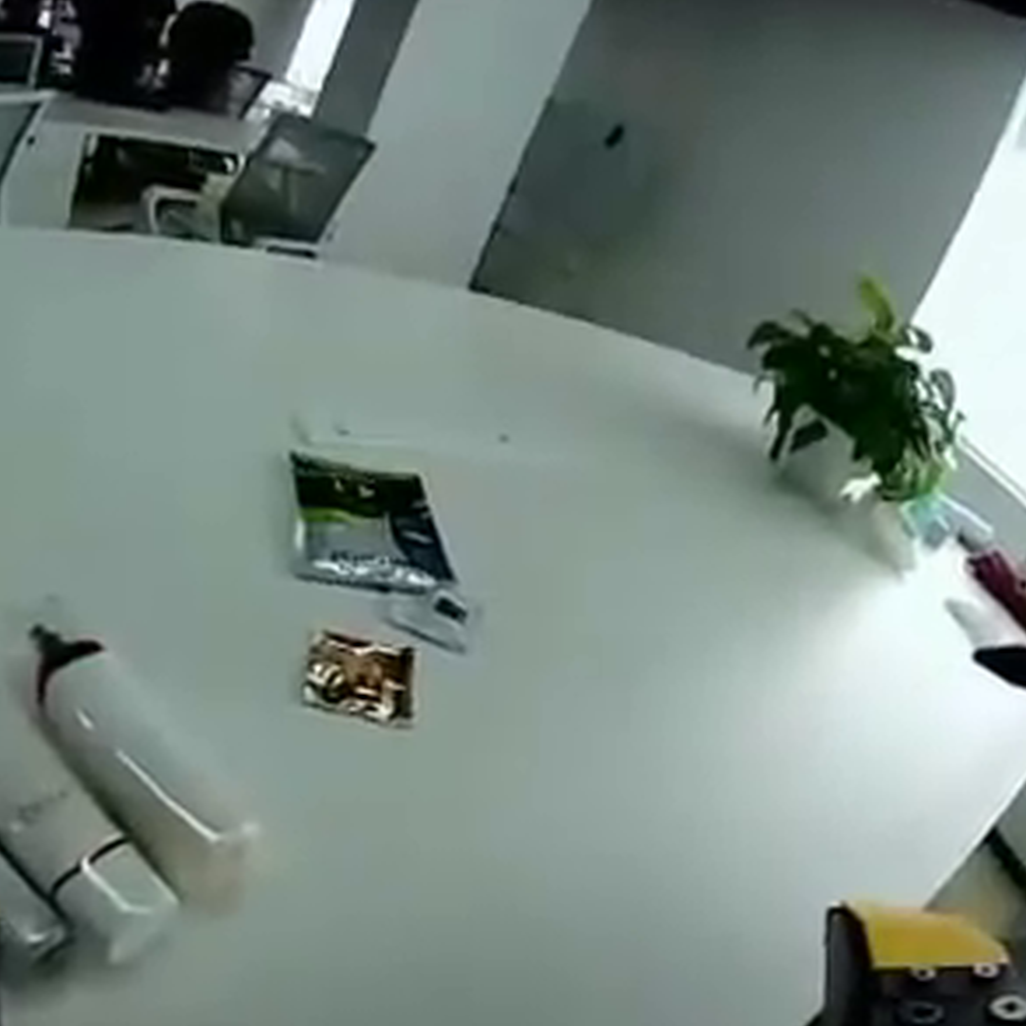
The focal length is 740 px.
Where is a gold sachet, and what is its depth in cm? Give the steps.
Location: (358, 681)
Edges: (304, 666), (410, 689)
Span in the image = √((410 - 304)² + (689 - 666)²) = 108 px
Physical span ≈ 6.5 cm
Distance = focal length · physical span / span in the image = 740 · 6.5 / 108 = 44.5 cm
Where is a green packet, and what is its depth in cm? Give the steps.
Location: (365, 516)
Edges: (295, 514), (443, 541)
Span in the image = √((443 - 295)² + (541 - 514)²) = 150 px
Physical span ≈ 11.5 cm
Distance = focal length · physical span / span in the image = 740 · 11.5 / 150 = 56.7 cm
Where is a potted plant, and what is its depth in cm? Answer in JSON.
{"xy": [859, 390], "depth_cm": 96.2}
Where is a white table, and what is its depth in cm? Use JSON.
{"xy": [618, 796], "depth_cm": 42.8}
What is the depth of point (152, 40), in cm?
320.6
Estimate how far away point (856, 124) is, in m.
2.07
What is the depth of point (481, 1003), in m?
0.30
